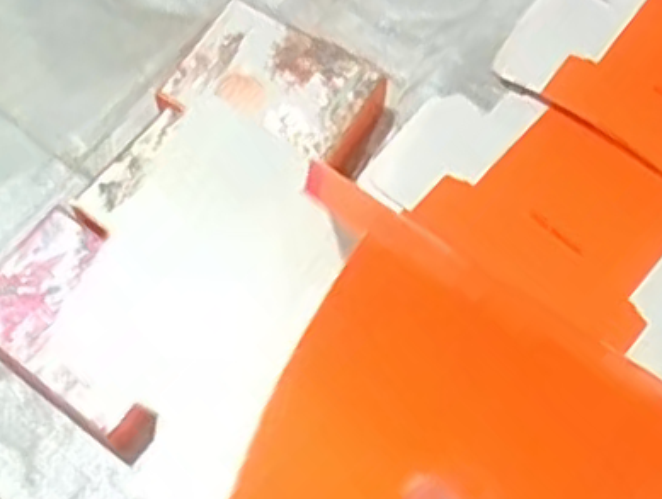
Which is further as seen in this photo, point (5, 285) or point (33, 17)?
point (33, 17)

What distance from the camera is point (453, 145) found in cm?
74.0

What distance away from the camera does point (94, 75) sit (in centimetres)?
77.0

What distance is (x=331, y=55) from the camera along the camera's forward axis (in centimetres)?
72.4

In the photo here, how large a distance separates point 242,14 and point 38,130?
0.570ft

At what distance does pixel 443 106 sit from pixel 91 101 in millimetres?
263

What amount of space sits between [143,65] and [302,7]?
5.15 inches

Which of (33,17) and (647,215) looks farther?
(33,17)

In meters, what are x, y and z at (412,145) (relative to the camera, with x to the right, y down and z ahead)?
(0.060, -0.076, 0.739)

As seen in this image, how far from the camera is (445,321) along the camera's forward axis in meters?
0.291

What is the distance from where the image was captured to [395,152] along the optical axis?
73.5 centimetres

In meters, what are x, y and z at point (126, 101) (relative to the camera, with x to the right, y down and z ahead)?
(-0.152, -0.110, 0.763)

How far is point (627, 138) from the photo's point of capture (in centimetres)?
73.3

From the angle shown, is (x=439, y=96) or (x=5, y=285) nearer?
(x=5, y=285)

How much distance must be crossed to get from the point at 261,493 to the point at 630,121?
1.768 ft

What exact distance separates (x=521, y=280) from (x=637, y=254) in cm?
8.9

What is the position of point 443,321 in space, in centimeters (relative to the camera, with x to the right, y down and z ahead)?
(3.2, 2.0, 29.1)

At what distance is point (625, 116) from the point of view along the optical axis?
0.737 m

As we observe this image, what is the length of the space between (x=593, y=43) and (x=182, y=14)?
31.3cm

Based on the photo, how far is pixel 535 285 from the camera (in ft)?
2.237

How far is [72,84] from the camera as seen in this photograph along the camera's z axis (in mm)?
768
